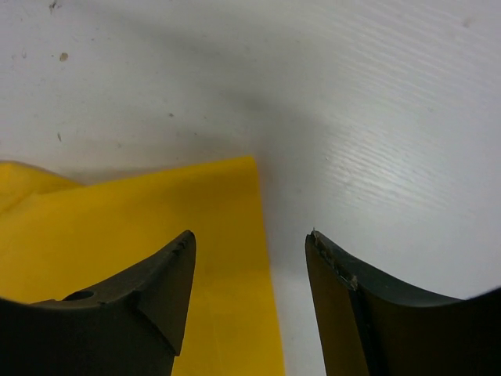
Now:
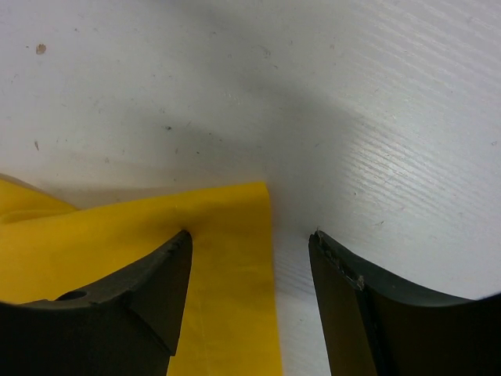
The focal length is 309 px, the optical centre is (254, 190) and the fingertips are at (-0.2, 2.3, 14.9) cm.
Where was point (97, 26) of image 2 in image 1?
[110, 36]
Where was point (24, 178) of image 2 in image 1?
[47, 166]
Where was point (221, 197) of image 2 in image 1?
[217, 169]
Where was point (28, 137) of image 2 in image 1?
[52, 130]
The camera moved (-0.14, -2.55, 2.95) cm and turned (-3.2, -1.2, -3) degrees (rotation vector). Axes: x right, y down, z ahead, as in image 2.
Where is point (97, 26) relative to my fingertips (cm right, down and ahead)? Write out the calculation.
Same point in image 1: (110, 36)
Lens distortion: small
Corrected for the turn = (110, 36) rotated by (3.2, 1.2, 3) degrees = (122, 8)
Shift in x = 122 - 97 = 25 px
Pixels from centre = 122 - 254 = -132 px
Depth = (focal length * move right - pixels from centre * move ahead) / shift = (309 * (-0.14) - (-132) * 2.95) / 25 = (-43.26 - (-389.4)) / 25 = 346.14 / 25 = 13.8 cm
Right of the camera = (x - centre x) * depth / focal length = (97 - 254) * 13.8 / 309 = -7.0 cm
Down from the camera = (y - centre y) * depth / focal length = (26 - 190) * 13.8 / 309 = -7.3 cm
Offset = (right, down, depth) - fingertips = (-7.0, -7.3, 13.8) - (-0.2, 2.3, 14.9) = (-6.8, -9.6, -1.1) cm
If I closed now, would that point be between the fingertips? no
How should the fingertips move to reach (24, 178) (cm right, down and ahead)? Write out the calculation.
Same point in image 1: (47, 166)
Lens distortion: small
Corrected for the turn = (47, 166) rotated by (3.2, 1.2, 3) degrees = (57, 138)
Shift in y = 138 - 178 = -40 px
Pixels from centre = 138 - 190 = -52 px
Depth = (focal length * move down - pixels from centre * move ahead) / shift = (309 * (-2.55) - (-52) * 2.95) / (-40) = (-787.95 - (-153.4)) / (-40) = -634.55 / (-40) = 15.9 cm
Right of the camera ≈ -12.0 cm
Down from the camera ≈ -0.6 cm
Offset = (right, down, depth) - fingertips = (-12.0, -0.6, 15.9) - (-0.2, 2.3, 14.9) = (-11.8, -2.9, 1.0) cm
If I closed now, would that point be between the fingertips? no
